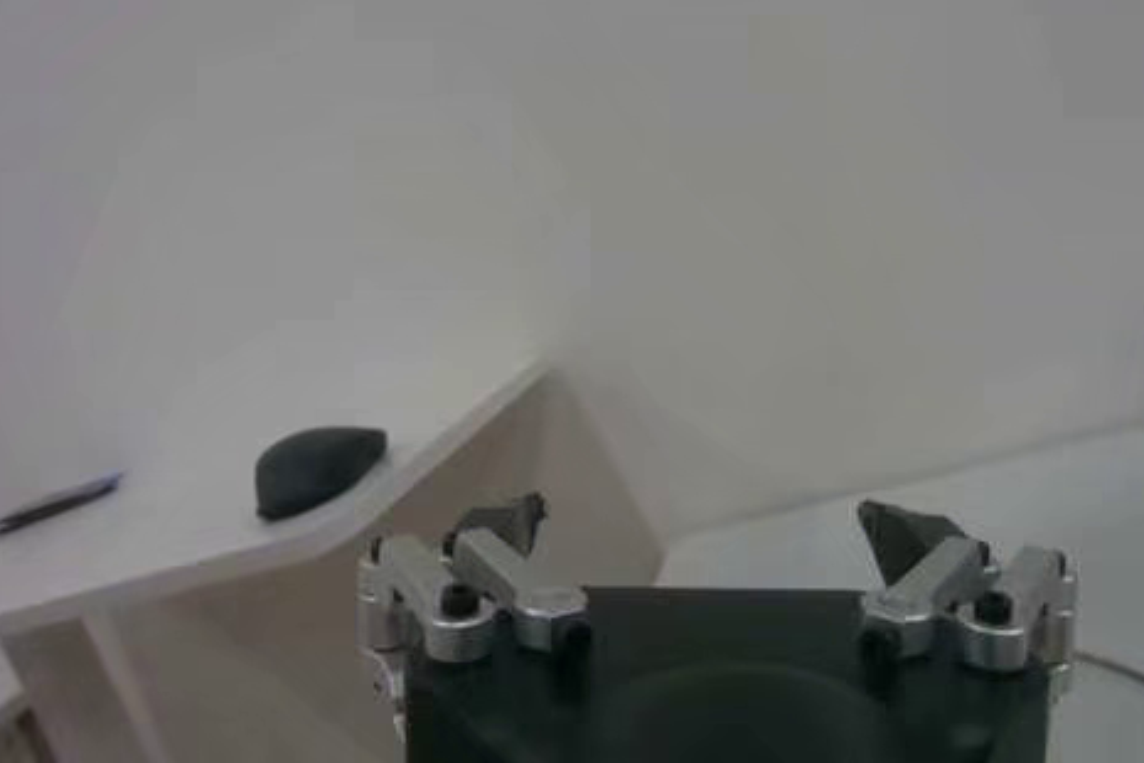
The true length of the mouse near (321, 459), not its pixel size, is 8.7 cm.
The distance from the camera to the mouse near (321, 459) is 49.3 cm.
